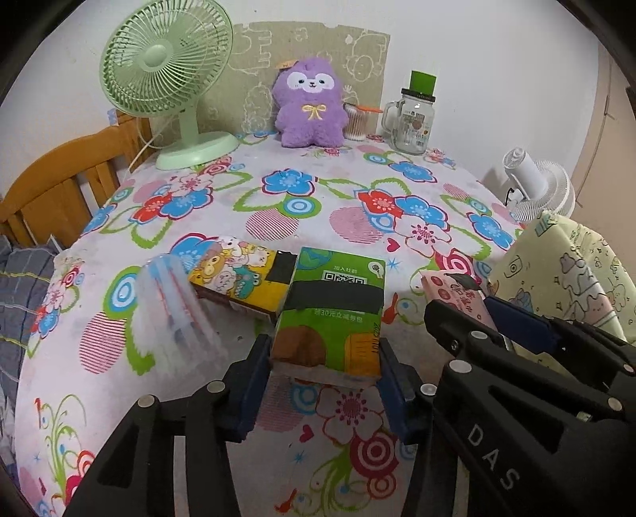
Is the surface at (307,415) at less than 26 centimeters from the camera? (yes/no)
Yes
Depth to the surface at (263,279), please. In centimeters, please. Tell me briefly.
The surface at (263,279) is at a depth of 16.1 centimeters.
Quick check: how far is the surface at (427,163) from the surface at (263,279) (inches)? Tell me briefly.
The distance of the surface at (427,163) from the surface at (263,279) is about 17.0 inches.
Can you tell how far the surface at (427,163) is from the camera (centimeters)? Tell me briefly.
In this image, the depth of the surface at (427,163) is roughly 42.1 centimeters.
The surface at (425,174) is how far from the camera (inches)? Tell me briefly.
The surface at (425,174) appears at a camera distance of 14.7 inches.
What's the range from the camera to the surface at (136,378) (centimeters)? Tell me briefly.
Seen from the camera, the surface at (136,378) lies at a depth of 12.4 centimeters.
